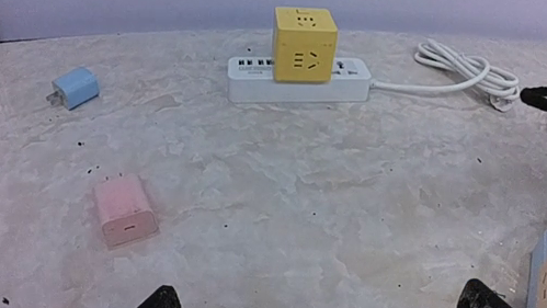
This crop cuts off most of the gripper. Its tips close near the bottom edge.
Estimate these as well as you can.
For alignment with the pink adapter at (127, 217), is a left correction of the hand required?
Yes
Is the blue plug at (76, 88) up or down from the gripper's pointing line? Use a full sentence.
In the end effector's frame, the vertical direction toward the blue plug at (76, 88) is down.
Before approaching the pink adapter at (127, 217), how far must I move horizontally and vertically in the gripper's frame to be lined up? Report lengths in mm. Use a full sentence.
The in-plane displacement from the gripper axis to the pink adapter at (127, 217) amounts to 131 mm left and 85 mm down.
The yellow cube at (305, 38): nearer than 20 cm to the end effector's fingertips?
No
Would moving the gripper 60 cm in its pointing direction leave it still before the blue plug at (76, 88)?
No
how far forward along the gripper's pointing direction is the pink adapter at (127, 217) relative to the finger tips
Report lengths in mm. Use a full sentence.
The forward offset of the pink adapter at (127, 217) from the gripper's fingertips along the tool axis is 124 mm.
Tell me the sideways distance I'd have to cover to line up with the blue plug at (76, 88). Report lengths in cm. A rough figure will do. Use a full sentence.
With respect to the gripper tips, the lateral displacement of the blue plug at (76, 88) is 26 cm left.
